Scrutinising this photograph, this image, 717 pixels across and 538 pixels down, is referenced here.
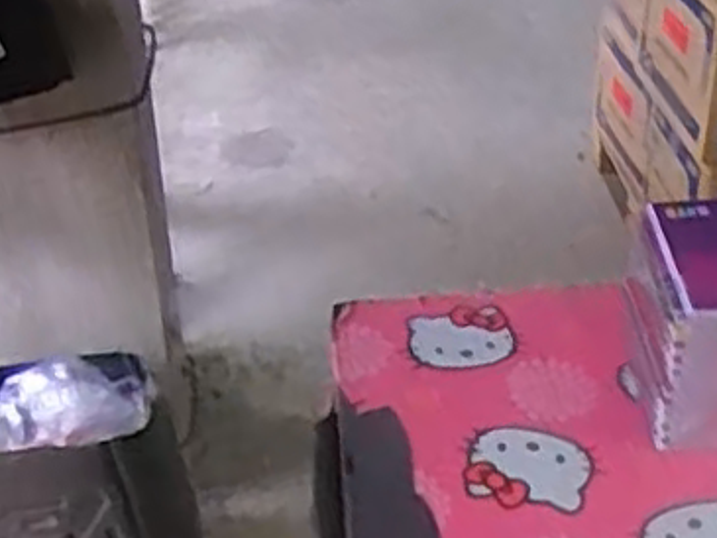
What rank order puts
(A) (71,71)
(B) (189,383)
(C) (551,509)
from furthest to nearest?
(B) (189,383) → (A) (71,71) → (C) (551,509)

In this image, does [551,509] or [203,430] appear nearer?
[551,509]

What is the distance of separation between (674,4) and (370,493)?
1934 millimetres

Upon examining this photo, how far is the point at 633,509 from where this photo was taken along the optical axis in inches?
28.77

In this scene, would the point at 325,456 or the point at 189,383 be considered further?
the point at 189,383

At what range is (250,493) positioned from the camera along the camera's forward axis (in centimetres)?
200.6

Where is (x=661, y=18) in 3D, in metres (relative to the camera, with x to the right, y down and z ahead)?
(0.664, -0.550, 2.466)

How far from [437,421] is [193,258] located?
6.663 ft

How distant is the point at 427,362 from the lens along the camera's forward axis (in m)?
0.863

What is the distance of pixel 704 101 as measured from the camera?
2085 millimetres

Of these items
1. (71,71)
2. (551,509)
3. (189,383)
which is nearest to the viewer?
(551,509)

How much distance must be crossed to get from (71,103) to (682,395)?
3.418ft

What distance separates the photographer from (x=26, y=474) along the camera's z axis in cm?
161.1

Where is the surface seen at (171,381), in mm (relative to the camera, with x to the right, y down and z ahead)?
(-311, 188, 2009)

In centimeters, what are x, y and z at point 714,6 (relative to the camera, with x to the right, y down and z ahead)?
(64.2, -47.3, 201.8)

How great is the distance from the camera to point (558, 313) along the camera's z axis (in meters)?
0.885

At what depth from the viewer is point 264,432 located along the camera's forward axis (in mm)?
2125

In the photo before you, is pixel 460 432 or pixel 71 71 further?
pixel 71 71

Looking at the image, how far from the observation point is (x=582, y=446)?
0.778m

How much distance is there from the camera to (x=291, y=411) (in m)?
2.108

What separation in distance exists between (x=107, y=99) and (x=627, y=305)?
0.925 m

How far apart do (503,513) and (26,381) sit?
3.644 feet

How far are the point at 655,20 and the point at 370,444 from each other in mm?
1930
